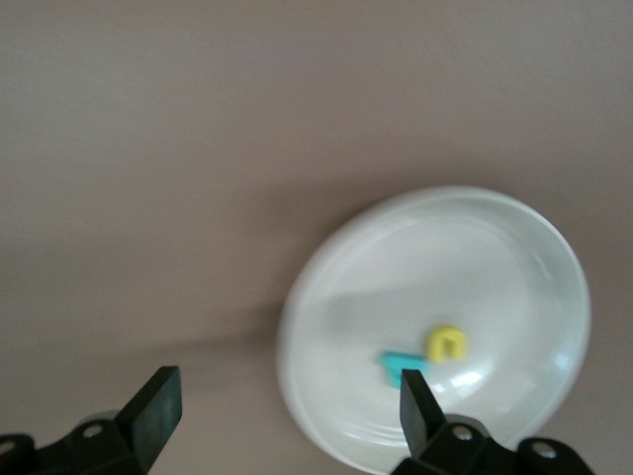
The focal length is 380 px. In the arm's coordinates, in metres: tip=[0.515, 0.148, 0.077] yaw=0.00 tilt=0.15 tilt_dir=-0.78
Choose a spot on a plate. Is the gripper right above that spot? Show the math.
Plate: at (326, 296)
Spot straight below the gripper: (287, 313)
Error right in the image ~ 0.024 m
Error up in the image ~ 0.008 m
Image right, in the arm's axes = (cos(yaw), sin(yaw)) = (cos(0.00), sin(0.00)) = (1.000, 0.000)
Image up, in the arm's axes = (-sin(yaw), cos(yaw)) = (0.000, 1.000)
Move = error right * image right + error up * image up = 0.024 * (1.000, 0.000) + 0.008 * (0.000, 1.000) = (0.024, 0.008) m
New position = tip + move = (0.515, 0.148) + (0.024, 0.008) = (0.539, 0.156) m
Distance to move = sqrt(0.024**2 + 0.008**2) = 0.025 m
Lined up (within 0.02 m)? 0.025 >= 0.02, so no
